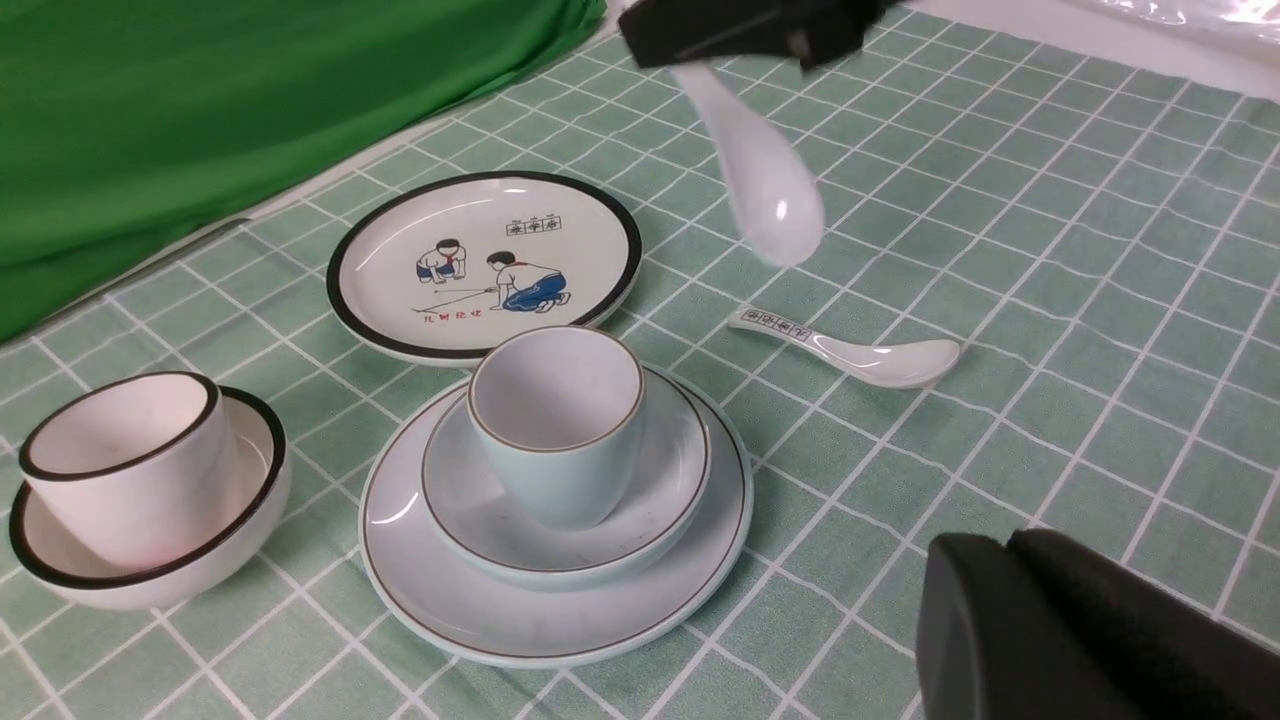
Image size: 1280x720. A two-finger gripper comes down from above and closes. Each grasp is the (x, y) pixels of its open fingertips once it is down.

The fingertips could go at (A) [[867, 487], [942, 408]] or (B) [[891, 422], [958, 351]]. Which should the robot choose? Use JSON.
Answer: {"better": "B", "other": "finger_hits_object"}

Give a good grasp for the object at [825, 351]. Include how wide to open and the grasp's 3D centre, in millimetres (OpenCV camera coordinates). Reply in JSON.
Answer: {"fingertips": [[822, 383], [848, 337]], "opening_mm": 41, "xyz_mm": [106, -6, 499]}

